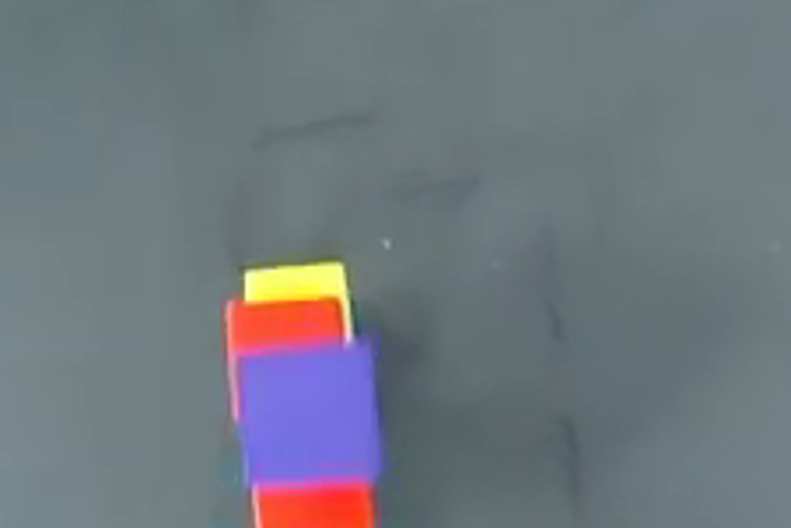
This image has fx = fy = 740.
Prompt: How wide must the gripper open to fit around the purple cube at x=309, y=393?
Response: Close to 35 millimeters.

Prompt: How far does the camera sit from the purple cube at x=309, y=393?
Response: The camera is 187 millimeters from the purple cube at x=309, y=393.

